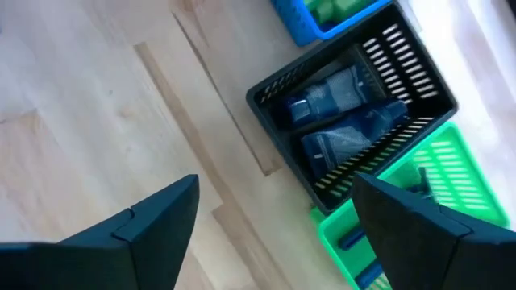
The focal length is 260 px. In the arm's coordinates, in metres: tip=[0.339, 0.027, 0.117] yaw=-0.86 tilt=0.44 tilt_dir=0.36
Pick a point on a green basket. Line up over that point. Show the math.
Green basket: at (391, 228)
Where the gripper would land: (245, 171)
Error right in the image ≈ 0.027 m
Error up in the image ≈ -0.009 m
Image right, in the arm's axes = (cos(yaw), sin(yaw)) = (cos(-0.86), sin(-0.86)) = (0.652, -0.758)
Image up, in the arm's axes = (-sin(yaw), cos(yaw)) = (0.758, 0.652)
Move = error right × image right + error up × image up = 0.027 × (0.652, -0.758) + (-0.009) × (0.758, 0.652) = (0.011, -0.026) m
Goal = tip + move = (0.339, 0.027) + (0.011, -0.026) = (0.350, 0.001) m
Length of the move = √(0.011² + (-0.026)²) = 0.028 m
Lined up before moving (within 0.02 m)? 0.028 ≥ 0.02, so no
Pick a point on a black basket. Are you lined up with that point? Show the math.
Black basket: at (347, 121)
Where the gripper would land: (245, 171)
Error right in the image ≈ 0.091 m
Error up in the image ≈ 0.047 m
Image right, in the arm's axes = (cos(yaw), sin(yaw)) = (cos(-0.86), sin(-0.86)) = (0.652, -0.758)
Image up, in the arm's axes = (-sin(yaw), cos(yaw)) = (0.758, 0.652)
Move = error right × image right + error up × image up = 0.091 × (0.652, -0.758) + 0.047 × (0.758, 0.652) = (0.095, -0.038) m
Goal = tip + move = (0.339, 0.027) + (0.095, -0.038) = (0.434, -0.011) m
Length of the move = √(0.095² + (-0.038)²) = 0.102 m
Lined up (within 0.02 m)? 0.102 ≥ 0.02, so no
